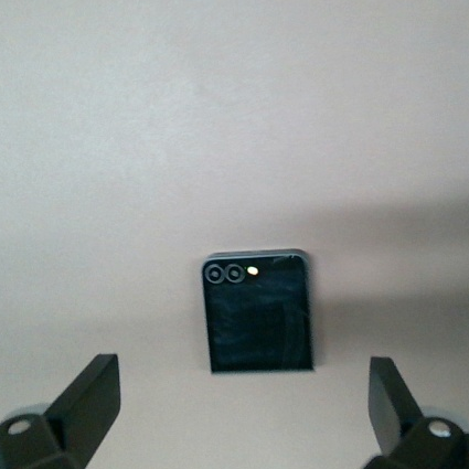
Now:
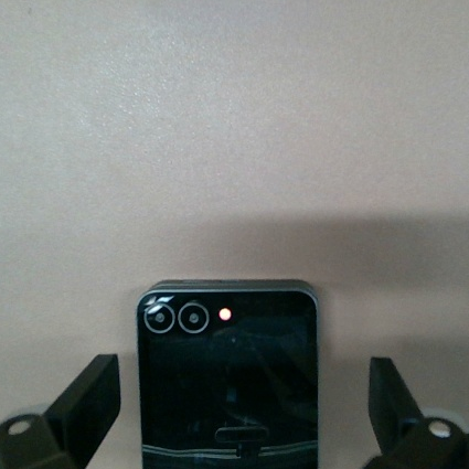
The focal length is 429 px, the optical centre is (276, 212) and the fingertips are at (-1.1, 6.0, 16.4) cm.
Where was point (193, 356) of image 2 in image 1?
[235, 297]
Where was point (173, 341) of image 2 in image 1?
[224, 287]
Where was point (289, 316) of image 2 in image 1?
[292, 270]
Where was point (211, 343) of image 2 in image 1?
[246, 288]
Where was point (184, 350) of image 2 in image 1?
[230, 292]
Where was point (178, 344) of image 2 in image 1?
[226, 289]
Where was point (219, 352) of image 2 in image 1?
[251, 293]
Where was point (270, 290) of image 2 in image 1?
[278, 255]
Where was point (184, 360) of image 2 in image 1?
[230, 299]
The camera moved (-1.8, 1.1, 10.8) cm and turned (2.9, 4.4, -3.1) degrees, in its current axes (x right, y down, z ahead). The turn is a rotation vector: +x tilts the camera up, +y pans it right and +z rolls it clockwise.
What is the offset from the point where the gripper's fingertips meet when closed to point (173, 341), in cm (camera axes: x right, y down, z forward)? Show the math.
Same point in image 1: (224, 287)
Lens distortion: small
Corrected for the turn = (224, 287) rotated by (-2.9, -4.4, 3.1) degrees = (185, 307)
Parallax in y = 307 - 341 = -34 px
Pixels from centre = 307 - 212 = 95 px
Depth = (focal length · move down - pixels from centre · move ahead) / parallax = (429 · 1.1 - 95 · 10.8) / (-34) = (471.9 - 1026) / (-34) = -554.1 / (-34) = 16.3 cm
Right of the camera = (x - centre x) · depth / focal length = (173 - 276) · 16.3 / 429 = -3.9 cm
Down from the camera = (y - centre y) · depth / focal length = (341 - 212) · 16.3 / 429 = 4.9 cm
Offset = (right, down, depth) - fingertips = (-3.9, 4.9, 16.3) - (-1.1, 6.0, 16.4) = (-2.8, -1.1, -0.1) cm
Between the fingers? maybe
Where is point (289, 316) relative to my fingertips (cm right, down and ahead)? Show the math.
Same point in image 1: (292, 270)
Lens distortion: small
Corrected for the turn = (292, 270) rotated by (-2.9, -4.4, 3.1) degrees = (255, 292)
Parallax in x = 255 - 289 = -34 px
Pixels from centre = 255 - 276 = -21 px
Depth = (focal length · move right - pixels from centre · move ahead) / parallax = (429 · (-1.8) - (-21) · 10.8) / (-34) = (-772.2 - (-226.8)) / (-34) = -545.4 / (-34) = 16.0 cm
Right of the camera = (x - centre x) · depth / focal length = (289 - 276) · 16.0 / 429 = 0.5 cm
Down from the camera = (y - centre y) · depth / focal length = (316 - 212) · 16.0 / 429 = 3.9 cm
Offset = (right, down, depth) - fingertips = (0.5, 3.9, 16.0) - (-1.1, 6.0, 16.4) = (1.6, -2.1, -0.4) cm
Between the fingers? no
